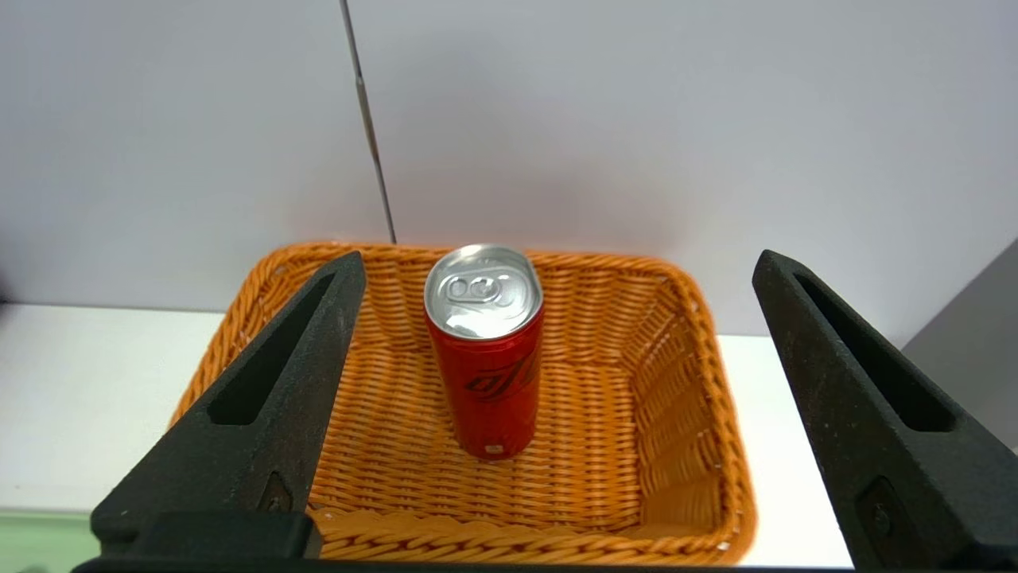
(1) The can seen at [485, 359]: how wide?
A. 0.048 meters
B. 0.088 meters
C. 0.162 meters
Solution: A
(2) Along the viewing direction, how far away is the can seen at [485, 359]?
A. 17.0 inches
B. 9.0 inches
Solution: B
